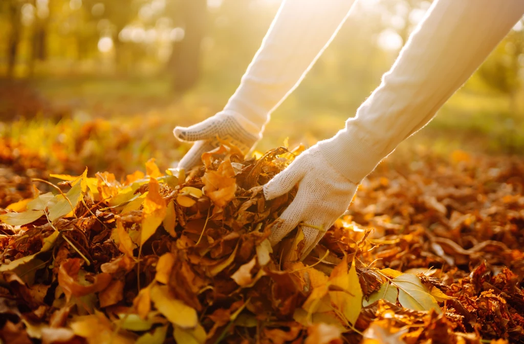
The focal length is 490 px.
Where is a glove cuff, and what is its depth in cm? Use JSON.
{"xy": [350, 154], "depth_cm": 71.1}
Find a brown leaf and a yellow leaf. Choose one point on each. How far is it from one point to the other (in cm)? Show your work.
Brown leaf: pixel (73, 282), depth: about 59.9 cm
Yellow leaf: pixel (152, 211), depth: about 64.8 cm
Difference across the image: about 11.9 cm
Depth difference = 64.8 - 59.9 = 4.9 cm
Straight-line distance = sqrt(difference across the image^2 + depth difference^2) = sqrt(11.9^2 + 4.9^2) = 12.9 cm
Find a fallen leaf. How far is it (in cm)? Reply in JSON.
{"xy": [349, 293], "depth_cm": 63.0}
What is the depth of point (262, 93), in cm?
91.5
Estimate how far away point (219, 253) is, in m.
0.65
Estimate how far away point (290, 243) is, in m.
0.72
